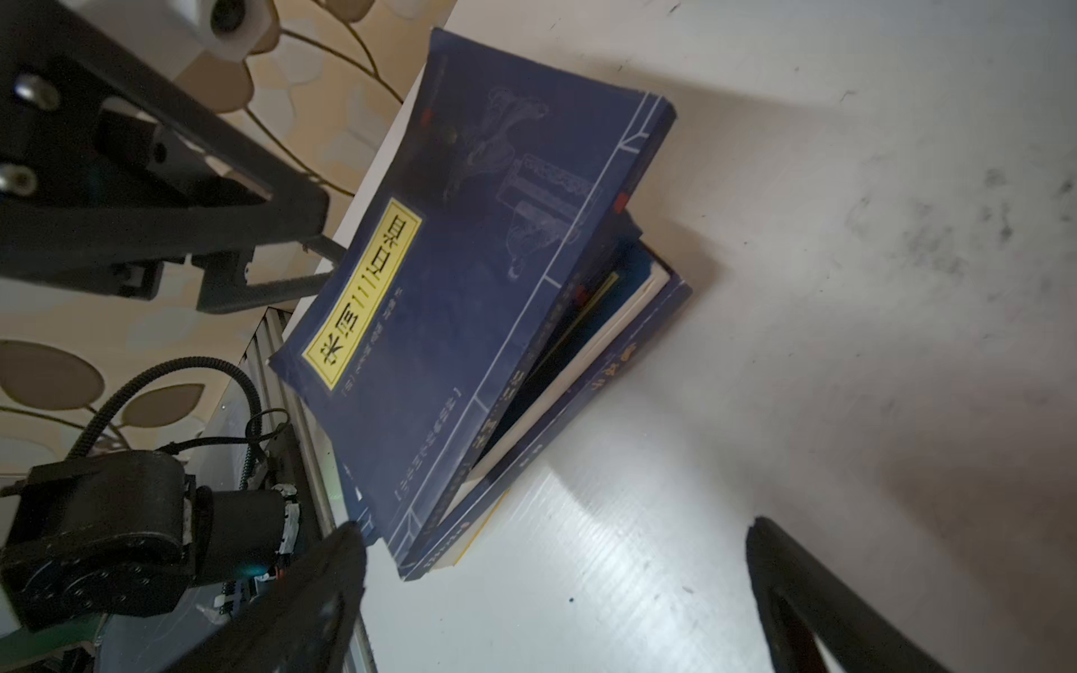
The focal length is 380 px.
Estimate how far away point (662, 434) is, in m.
0.17
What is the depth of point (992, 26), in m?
0.14
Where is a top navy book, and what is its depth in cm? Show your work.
Pixel: (495, 262)
Opposite edges: (348, 475), (556, 70)
Span in the image = sqrt((556 - 348)^2 + (475 - 70)^2) = 455 px
Actual span: about 18.9 cm
Depth = focal length * actual span / span in the image = 380 * 18.9 / 455 = 15.8 cm
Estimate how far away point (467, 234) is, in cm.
16.3
